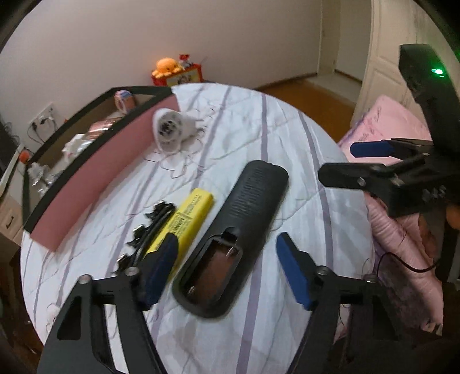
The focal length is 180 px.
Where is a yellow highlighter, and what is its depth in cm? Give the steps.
Position in the image: (183, 221)
Opposite edges: (169, 219), (196, 236)
Size in the image = √((196 − 169)² + (236 − 219)²) = 32 px
Real size ≈ 2.6 cm
Distance = focal length × real size ÷ size in the image = 180 × 2.6 ÷ 32 = 14.6 cm
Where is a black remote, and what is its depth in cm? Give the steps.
Position in the image: (244, 224)
Opposite edges: (211, 224), (259, 255)
Size in the image = √((259 − 211)² + (255 − 224)²) = 57 px
Real size ≈ 4.3 cm
Distance = focal length × real size ÷ size in the image = 180 × 4.3 ÷ 57 = 13.6 cm
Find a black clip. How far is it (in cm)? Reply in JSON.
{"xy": [143, 230], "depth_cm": 14.0}
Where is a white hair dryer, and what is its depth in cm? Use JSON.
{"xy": [170, 132], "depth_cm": 20.4}
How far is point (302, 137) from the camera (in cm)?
20.1
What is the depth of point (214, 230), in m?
0.132
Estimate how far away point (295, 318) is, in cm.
9.0
